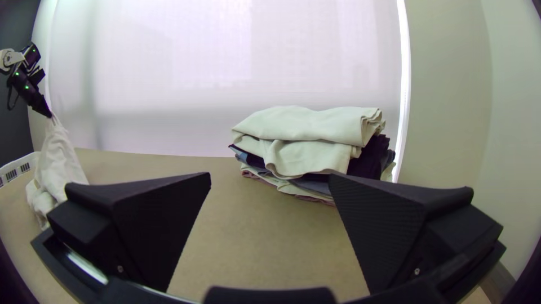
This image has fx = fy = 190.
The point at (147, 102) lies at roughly 594 mm from the camera.
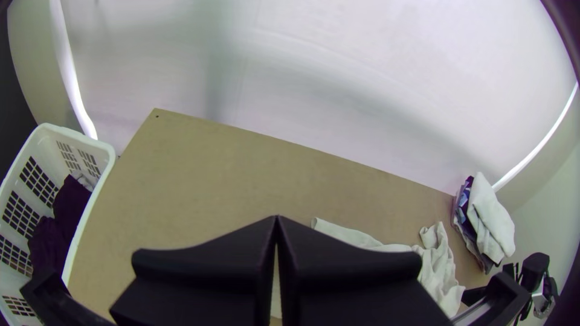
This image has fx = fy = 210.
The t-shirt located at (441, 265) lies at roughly 337 mm from the camera.
